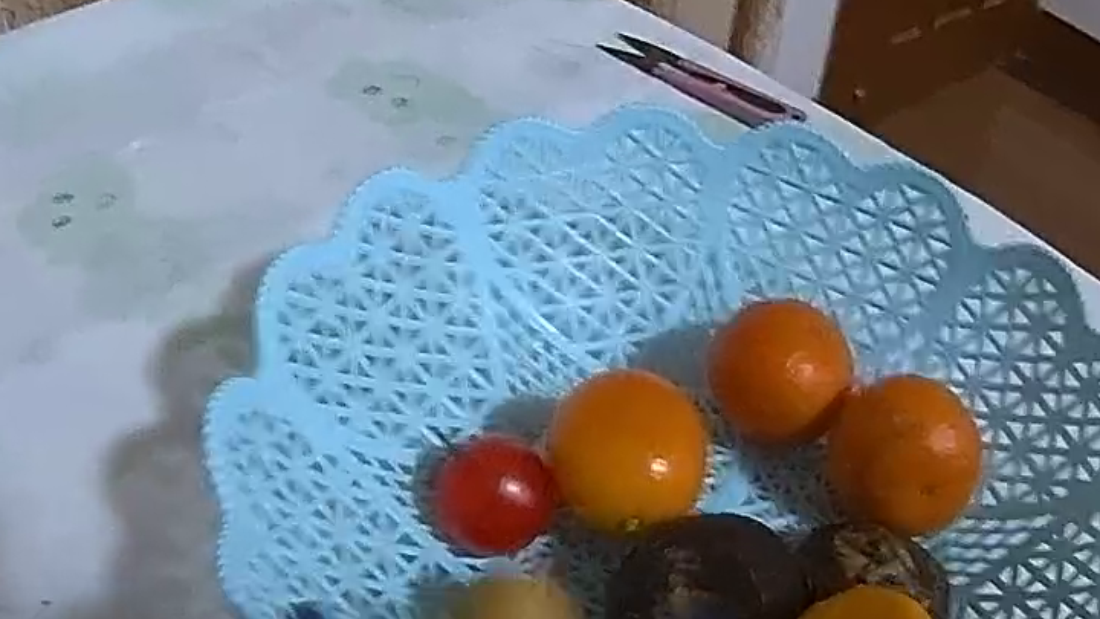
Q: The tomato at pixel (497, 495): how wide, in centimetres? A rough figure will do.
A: 3
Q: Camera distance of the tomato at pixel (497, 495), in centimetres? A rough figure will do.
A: 21
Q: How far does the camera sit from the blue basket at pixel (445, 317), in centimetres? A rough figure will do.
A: 24
